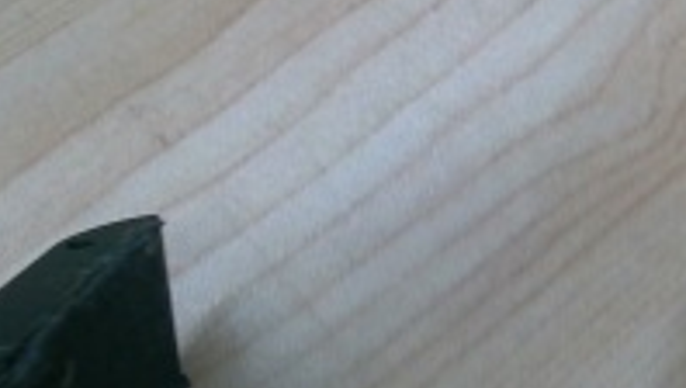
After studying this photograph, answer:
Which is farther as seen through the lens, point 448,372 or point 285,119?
point 285,119

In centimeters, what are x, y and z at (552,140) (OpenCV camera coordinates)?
(3.3, -0.8, 11.6)

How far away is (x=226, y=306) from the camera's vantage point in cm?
10.8

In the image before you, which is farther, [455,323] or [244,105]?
[244,105]

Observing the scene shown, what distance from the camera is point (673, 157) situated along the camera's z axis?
11.2 centimetres

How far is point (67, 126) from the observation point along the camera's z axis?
0.125 meters

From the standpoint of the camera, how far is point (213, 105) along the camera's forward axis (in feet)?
0.407

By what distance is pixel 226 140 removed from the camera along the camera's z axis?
0.397 feet

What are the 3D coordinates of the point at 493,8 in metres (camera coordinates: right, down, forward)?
(0.026, -0.031, 0.129)

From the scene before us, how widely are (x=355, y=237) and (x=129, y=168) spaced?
3.7 centimetres

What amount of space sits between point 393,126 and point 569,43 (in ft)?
0.109

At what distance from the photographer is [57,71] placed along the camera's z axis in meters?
0.130

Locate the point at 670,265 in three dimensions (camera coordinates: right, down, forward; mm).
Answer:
(48, 10, 104)

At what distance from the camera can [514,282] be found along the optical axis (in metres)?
0.105

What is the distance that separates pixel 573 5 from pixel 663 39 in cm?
1.6

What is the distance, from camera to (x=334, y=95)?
123mm

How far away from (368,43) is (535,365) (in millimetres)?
60

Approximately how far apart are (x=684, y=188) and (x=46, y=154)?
0.321 ft

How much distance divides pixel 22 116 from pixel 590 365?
0.312 ft

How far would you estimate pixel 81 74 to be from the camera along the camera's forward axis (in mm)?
129
